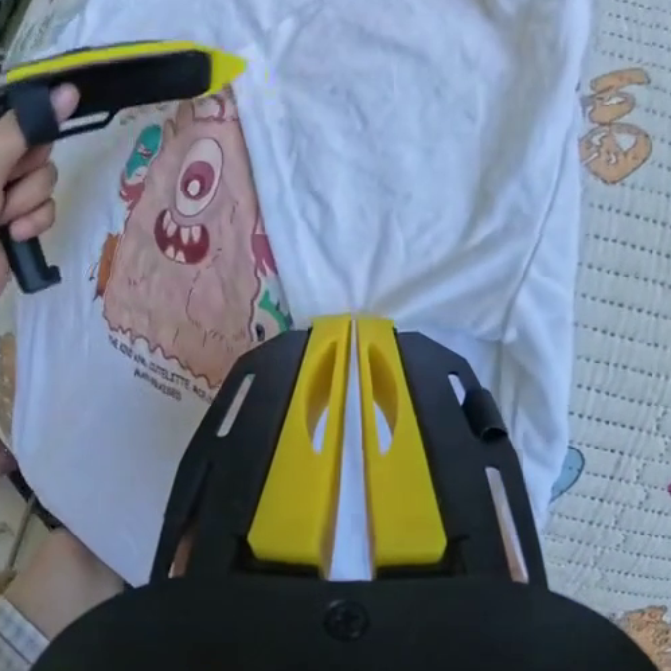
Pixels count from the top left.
What's the difference between how far the spot at x=109, y=412 is and how far the spot at x=213, y=205 is from the camera? Answer in centimeters. Format: JSON
=> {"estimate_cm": 6}
The spot at x=305, y=4 is how far from the camera? Answer in centimeters. Format: JSON
=> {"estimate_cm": 16}
If you measured from the camera, would the spot at x=455, y=451 or the spot at x=269, y=188 be closer? Format: JSON
=> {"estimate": "spot at x=455, y=451"}
Not the pixel distance, the real one: how far is the spot at x=213, y=205 from the spot at x=455, y=451? Answer in centimeters. Format: JSON
=> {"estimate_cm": 18}
